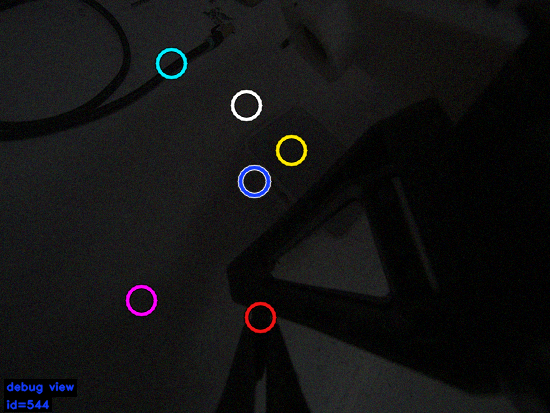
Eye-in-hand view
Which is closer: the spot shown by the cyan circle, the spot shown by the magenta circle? Comparing the spot shown by the cyan circle with the spot shown by the magenta circle, the nearer to the camera is the spot shown by the magenta circle.
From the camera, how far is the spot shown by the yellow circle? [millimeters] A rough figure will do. The depth at the spot shown by the yellow circle is 186 mm.
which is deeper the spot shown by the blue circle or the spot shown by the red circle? Of the spot shown by the blue circle and the spot shown by the red circle, the more distant from the viewpoint is the spot shown by the blue circle.
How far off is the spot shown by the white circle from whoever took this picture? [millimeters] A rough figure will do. The spot shown by the white circle has a depth from the camera of 223 mm.
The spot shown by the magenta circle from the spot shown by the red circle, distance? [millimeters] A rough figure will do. The segment joining the spot shown by the magenta circle and the spot shown by the red circle has a length of 102 mm.
